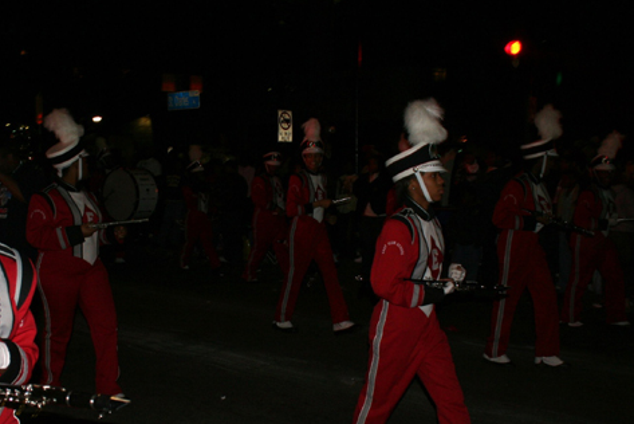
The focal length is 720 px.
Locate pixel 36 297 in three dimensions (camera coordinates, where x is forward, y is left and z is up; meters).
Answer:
(6.81, 2.73, -0.83)

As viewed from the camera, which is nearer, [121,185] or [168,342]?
[168,342]

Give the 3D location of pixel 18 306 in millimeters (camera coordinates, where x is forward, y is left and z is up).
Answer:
(2409, 1034, -326)

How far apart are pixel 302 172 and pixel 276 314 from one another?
1733mm

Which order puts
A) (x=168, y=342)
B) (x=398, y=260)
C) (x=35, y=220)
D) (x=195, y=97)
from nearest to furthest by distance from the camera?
1. (x=398, y=260)
2. (x=35, y=220)
3. (x=168, y=342)
4. (x=195, y=97)

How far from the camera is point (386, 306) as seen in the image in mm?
4204

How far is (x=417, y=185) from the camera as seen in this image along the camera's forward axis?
437 centimetres

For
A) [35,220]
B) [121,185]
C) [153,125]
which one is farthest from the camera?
[153,125]

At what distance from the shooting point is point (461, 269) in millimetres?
4388

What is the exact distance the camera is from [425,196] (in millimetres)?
4359

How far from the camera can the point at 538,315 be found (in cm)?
699

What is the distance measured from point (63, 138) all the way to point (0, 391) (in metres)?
3.99

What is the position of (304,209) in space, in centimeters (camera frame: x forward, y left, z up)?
(839, 14, 2)

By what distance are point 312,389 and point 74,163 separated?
2.85m

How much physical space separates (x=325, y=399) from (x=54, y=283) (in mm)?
2467

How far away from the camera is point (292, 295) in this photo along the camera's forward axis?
27.9 feet

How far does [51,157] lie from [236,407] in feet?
8.22

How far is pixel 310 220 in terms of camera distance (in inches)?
330

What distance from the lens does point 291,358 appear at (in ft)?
24.3

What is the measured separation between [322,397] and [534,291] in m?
2.28

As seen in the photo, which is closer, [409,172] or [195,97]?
[409,172]

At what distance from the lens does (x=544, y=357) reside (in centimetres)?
709

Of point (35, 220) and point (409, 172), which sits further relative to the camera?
point (35, 220)
